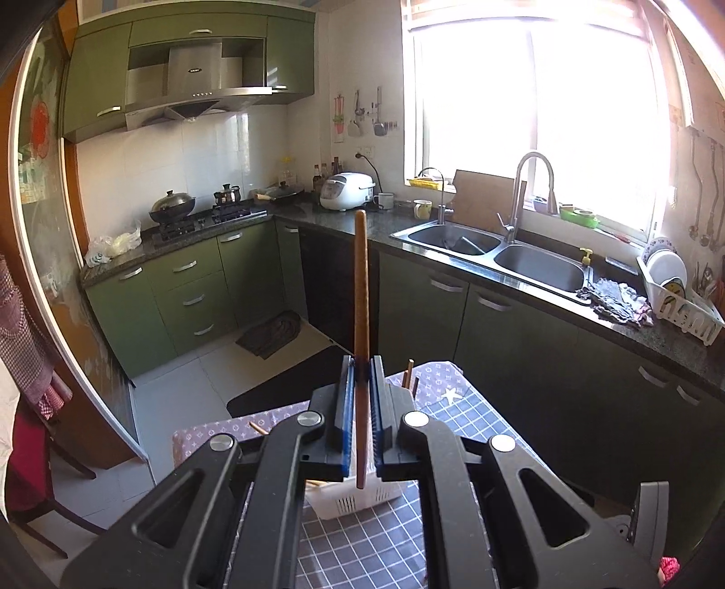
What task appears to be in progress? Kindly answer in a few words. Moving a wooden stick at a basket.
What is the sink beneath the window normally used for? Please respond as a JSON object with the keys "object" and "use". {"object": "sink", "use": "washing dishes, food and hands"}
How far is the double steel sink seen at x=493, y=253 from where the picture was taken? ~0.97 m
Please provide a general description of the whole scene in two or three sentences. The photo shows a kitchen with green cabinets, dark countertops, a stove beneath a metal range hood, and a double sink beside a bright window. In the foreground, a dark two-fingered gripper holds a long brown wooden stick above a white basket. The basket rests on a table covered with a blue-grey checked and patterned cloth.
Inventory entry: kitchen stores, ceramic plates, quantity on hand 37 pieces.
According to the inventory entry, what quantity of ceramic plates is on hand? The entry records 37 pieces on hand.
